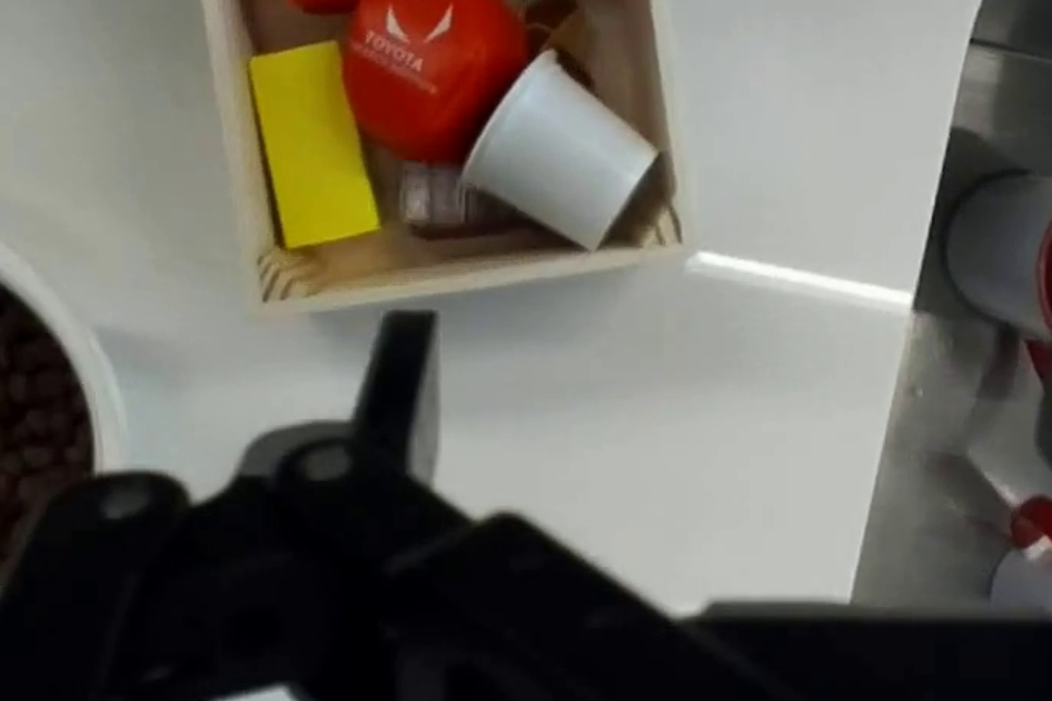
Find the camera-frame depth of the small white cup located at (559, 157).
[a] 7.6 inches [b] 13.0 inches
[b] 13.0 inches
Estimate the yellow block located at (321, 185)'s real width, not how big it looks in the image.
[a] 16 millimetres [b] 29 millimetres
[b] 29 millimetres
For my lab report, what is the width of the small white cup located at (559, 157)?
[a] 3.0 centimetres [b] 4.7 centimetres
[b] 4.7 centimetres
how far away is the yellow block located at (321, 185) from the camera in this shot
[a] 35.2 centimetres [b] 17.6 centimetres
[a] 35.2 centimetres
